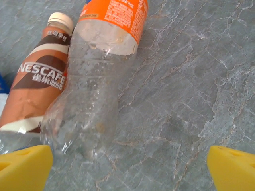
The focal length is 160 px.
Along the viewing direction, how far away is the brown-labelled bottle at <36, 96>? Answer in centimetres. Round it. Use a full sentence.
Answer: The camera sees the brown-labelled bottle at <36, 96> at a depth of 16 cm.
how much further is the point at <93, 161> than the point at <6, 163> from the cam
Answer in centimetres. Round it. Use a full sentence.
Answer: In this image, the point at <93, 161> is behind the point at <6, 163> by roughly 12 cm.
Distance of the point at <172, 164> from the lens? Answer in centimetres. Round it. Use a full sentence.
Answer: The point at <172, 164> lies at roughly 16 cm from the camera.
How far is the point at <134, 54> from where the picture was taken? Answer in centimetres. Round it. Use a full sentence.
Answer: From the viewpoint of this photo, the point at <134, 54> is 17 cm away.
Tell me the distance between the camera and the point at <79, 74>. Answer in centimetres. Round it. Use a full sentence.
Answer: Looking through the camera, the point at <79, 74> is about 15 cm away.
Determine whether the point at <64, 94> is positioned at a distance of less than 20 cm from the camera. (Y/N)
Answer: Y
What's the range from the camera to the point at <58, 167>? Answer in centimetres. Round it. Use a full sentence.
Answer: The estimated depth of the point at <58, 167> from the camera is 20 cm.
